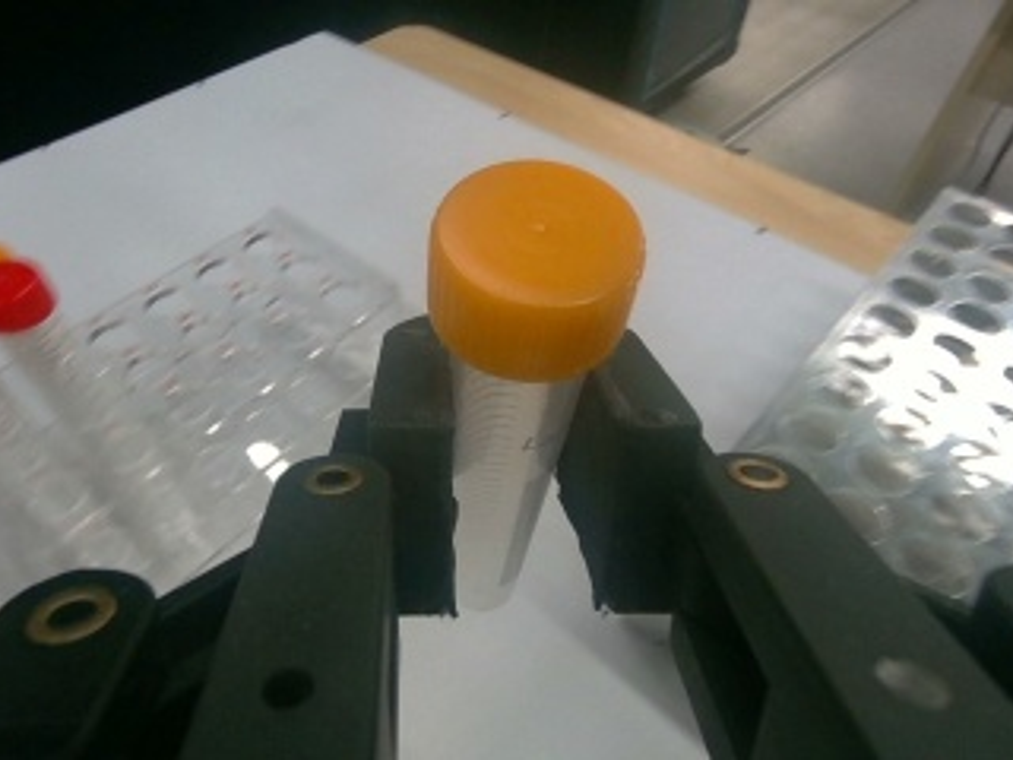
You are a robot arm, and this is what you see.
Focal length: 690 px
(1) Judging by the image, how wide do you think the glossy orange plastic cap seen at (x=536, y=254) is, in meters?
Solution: approximately 0.018 m
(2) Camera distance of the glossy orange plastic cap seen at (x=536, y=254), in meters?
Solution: approximately 0.059 m
